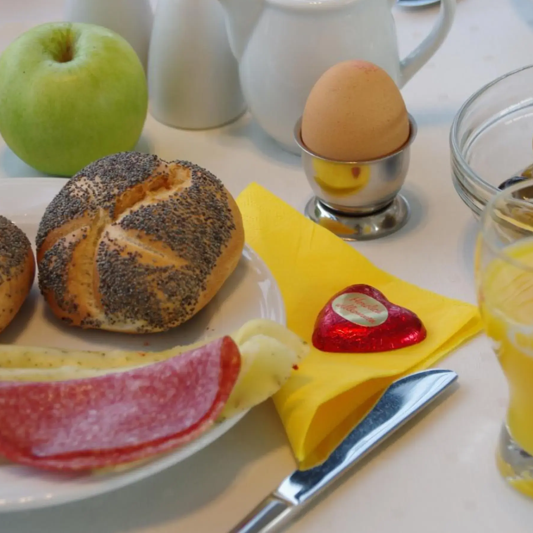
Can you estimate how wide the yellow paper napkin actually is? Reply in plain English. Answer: The estimated width of the yellow paper napkin is 101 mm.
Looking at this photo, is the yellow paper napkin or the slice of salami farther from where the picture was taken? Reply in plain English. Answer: In this photo, of the yellow paper napkin and the slice of salami, the more distant one is the yellow paper napkin.
